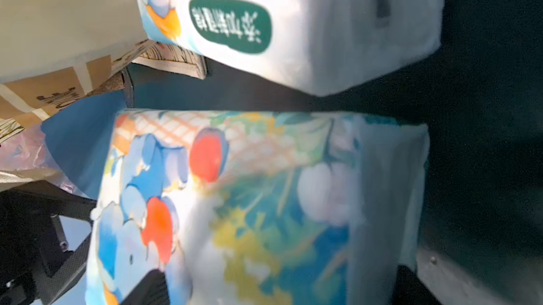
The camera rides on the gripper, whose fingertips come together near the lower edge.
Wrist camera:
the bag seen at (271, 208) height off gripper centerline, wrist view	2.8cm up
